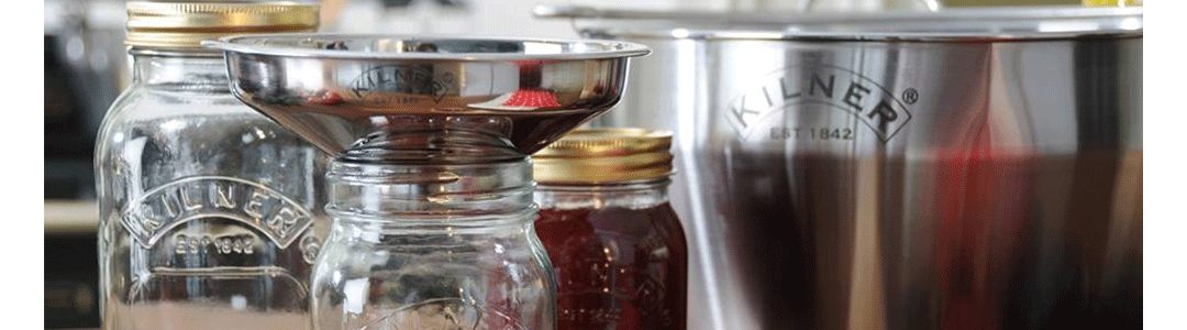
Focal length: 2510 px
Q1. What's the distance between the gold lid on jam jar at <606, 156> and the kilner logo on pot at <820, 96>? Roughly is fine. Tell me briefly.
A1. Estimated: 116mm.

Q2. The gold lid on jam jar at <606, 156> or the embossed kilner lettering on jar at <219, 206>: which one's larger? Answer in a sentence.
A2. bigger is the embossed kilner lettering on jar

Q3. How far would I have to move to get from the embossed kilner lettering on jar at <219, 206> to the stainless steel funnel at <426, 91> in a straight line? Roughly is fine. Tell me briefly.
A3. About 222mm apart.

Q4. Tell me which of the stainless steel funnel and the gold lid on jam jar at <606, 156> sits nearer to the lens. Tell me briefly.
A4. The stainless steel funnel, by the look of it.

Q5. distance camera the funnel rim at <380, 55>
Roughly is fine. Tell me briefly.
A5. Close to 885mm.

